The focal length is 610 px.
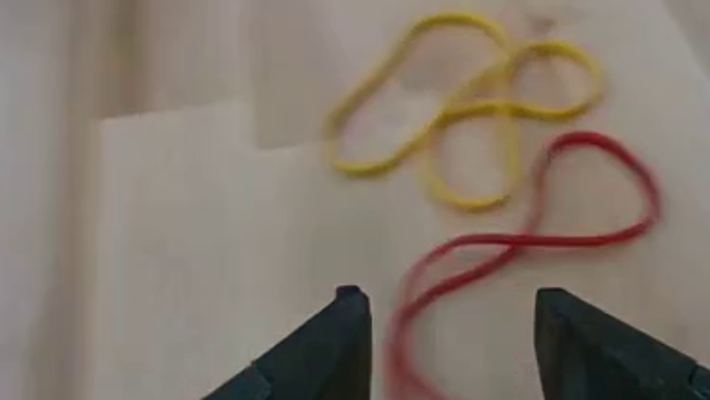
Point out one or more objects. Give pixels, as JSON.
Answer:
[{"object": "yellow bands", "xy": [463, 102]}, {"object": "red band", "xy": [534, 220]}]

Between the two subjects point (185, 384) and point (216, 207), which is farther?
point (216, 207)

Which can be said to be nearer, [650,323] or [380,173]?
[650,323]

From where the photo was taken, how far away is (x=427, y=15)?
0.631ft

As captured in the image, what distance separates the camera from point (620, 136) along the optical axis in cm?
16.3

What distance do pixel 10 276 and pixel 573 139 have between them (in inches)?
5.83

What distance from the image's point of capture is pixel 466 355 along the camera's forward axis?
13.5 cm

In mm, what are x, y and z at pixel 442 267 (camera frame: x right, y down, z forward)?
(21, 16, 146)

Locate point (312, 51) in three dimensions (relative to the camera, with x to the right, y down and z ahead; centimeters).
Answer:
(-1.2, -4.5, 18.7)

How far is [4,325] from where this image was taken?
0.147m

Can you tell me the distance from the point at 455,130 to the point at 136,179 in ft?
0.286

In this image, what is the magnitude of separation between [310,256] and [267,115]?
4.7 cm

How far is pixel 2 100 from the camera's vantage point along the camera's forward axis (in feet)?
0.607

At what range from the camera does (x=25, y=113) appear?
0.182 metres

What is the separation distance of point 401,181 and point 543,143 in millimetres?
41

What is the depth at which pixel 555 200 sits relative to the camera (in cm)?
15.4

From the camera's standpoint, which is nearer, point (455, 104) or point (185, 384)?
point (185, 384)

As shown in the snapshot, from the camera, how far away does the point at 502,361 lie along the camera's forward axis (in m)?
0.133
